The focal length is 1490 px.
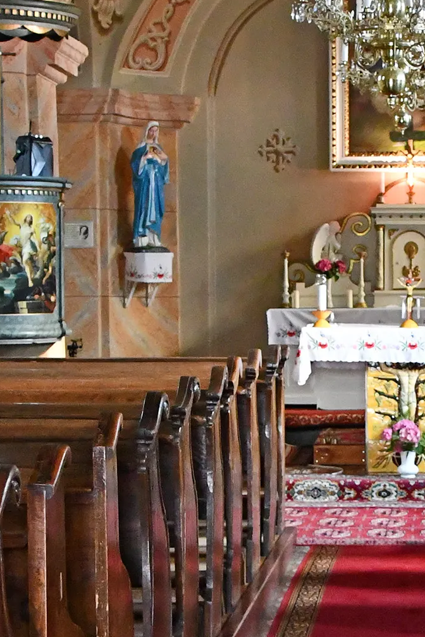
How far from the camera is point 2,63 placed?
11.1m

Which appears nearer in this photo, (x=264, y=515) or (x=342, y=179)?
(x=264, y=515)

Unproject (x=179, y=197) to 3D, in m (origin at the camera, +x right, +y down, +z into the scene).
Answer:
(-0.32, -1.17, 14.68)

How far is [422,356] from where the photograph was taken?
971cm

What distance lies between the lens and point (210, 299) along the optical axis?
1494 cm

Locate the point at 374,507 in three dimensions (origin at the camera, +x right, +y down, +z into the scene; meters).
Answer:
(0.94, 1.10, 8.61)

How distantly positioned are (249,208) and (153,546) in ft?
36.1

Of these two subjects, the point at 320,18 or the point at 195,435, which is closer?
the point at 195,435

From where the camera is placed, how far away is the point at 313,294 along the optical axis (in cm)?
1447

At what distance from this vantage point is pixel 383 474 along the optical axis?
369 inches

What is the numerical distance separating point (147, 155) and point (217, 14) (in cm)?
205

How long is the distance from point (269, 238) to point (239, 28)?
2.07m

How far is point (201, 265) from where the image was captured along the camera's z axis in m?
14.9

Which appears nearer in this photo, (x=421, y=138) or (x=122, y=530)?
(x=122, y=530)

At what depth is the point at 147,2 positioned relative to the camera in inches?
546

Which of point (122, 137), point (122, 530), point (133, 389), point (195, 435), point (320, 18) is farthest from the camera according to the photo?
point (122, 137)

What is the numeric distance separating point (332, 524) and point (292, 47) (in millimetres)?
7843

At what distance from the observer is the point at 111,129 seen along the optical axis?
1378 cm

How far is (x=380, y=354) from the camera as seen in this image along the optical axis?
32.3 ft

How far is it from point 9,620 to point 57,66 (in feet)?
31.2

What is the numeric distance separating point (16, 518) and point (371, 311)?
10.4 m

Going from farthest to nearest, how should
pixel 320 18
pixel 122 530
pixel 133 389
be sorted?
1. pixel 320 18
2. pixel 133 389
3. pixel 122 530

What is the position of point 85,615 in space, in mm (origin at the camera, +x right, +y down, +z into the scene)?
(-303, 706, 3531)
